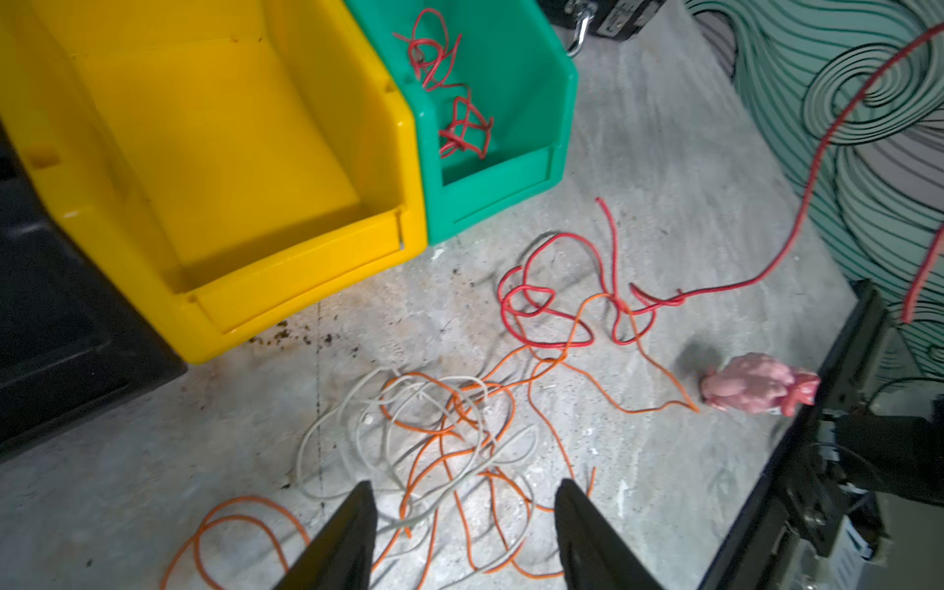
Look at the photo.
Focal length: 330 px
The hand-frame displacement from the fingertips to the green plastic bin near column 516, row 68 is 1.5 inches to the right, 4.7 inches up and 8.0 inches forward.
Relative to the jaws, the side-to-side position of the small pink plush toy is 8.4 inches to the right.
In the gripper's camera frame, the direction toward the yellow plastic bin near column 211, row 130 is up.
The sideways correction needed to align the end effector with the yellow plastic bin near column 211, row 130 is 5.5 inches to the left.
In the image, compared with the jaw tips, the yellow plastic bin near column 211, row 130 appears higher.
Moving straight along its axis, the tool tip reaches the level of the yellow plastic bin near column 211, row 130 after 5.8 inches.
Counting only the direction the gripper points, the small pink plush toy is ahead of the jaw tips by 4.9 inches.
